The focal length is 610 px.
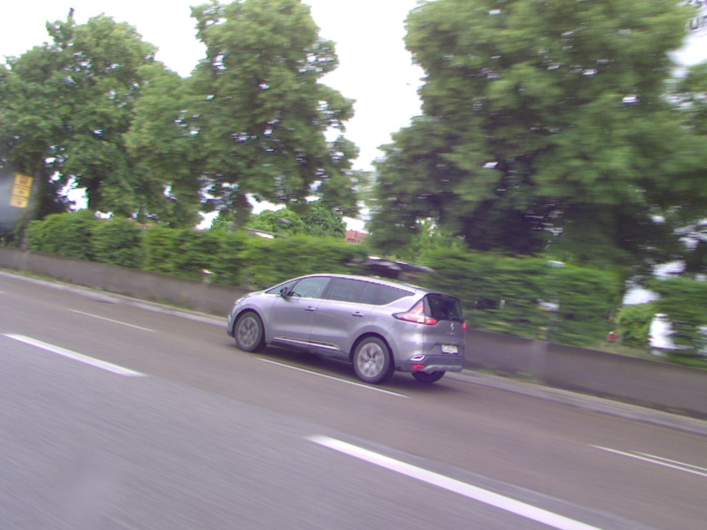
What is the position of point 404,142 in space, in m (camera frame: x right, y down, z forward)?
(1.33, -2.96, 15.52)

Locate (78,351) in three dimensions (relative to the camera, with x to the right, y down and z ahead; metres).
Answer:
(-3.77, 1.16, 9.15)

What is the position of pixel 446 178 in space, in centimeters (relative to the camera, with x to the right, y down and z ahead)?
(242, -213, 1572)

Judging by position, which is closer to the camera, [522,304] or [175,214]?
[522,304]

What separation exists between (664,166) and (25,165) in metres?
28.9

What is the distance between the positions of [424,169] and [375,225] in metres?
2.45

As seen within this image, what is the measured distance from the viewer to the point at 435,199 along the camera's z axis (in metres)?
16.6

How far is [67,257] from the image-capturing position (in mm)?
23820

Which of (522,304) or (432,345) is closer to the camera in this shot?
(432,345)

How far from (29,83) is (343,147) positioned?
1394 cm

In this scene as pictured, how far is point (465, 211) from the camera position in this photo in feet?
50.1

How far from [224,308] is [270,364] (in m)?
7.26

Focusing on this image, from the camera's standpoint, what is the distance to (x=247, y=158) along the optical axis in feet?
69.1

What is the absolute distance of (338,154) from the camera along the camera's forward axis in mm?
22665

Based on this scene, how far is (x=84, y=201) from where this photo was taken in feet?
97.6

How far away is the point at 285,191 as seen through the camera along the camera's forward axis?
2115cm

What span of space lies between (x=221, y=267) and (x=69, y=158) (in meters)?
10.8

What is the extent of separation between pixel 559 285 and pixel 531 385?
7.13 ft

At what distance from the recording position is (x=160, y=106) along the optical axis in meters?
20.7

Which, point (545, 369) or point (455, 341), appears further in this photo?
point (545, 369)

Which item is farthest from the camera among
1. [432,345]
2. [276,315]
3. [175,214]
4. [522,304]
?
[175,214]

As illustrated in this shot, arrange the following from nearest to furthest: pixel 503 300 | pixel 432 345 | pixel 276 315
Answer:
1. pixel 432 345
2. pixel 276 315
3. pixel 503 300

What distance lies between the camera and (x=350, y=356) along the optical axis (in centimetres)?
997
